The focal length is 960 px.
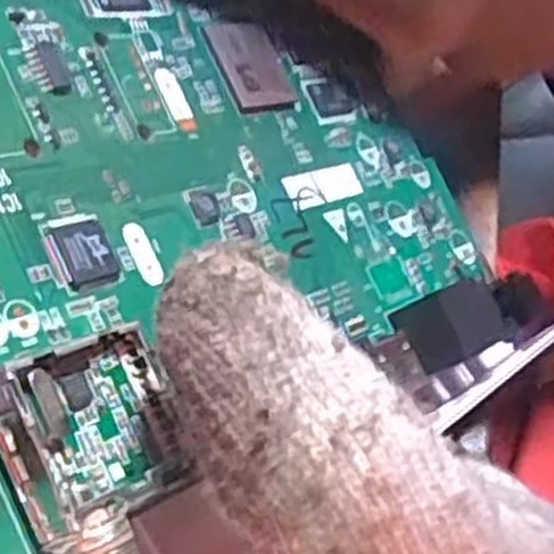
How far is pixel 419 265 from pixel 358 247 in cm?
2.0

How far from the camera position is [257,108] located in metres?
0.198

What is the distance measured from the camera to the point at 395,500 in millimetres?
128

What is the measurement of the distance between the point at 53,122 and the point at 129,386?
4.8cm

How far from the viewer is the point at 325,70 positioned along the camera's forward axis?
0.223 metres

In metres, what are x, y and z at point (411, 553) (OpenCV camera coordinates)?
(0.018, 0.037, 0.130)

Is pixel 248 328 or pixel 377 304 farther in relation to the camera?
pixel 377 304

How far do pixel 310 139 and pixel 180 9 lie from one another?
0.127 feet

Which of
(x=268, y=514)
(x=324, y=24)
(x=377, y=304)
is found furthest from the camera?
(x=324, y=24)

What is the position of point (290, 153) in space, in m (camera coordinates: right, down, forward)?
(0.003, -0.026, 0.201)

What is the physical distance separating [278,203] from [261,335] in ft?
0.234

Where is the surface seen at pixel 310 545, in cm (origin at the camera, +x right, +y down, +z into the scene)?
(0.4, 3.5, 12.3)

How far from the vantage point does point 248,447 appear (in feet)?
0.393

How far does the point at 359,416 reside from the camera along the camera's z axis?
5.09 inches

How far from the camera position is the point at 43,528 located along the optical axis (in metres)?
0.121

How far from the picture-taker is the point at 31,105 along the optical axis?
156 millimetres

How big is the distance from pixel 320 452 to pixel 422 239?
107 millimetres

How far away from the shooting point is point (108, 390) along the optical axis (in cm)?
13.7

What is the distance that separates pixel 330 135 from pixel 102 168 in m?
0.069

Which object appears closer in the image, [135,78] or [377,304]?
[135,78]

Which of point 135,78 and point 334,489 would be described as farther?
point 135,78

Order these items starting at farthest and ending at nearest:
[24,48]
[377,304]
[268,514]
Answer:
[377,304], [24,48], [268,514]

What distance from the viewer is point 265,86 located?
202mm
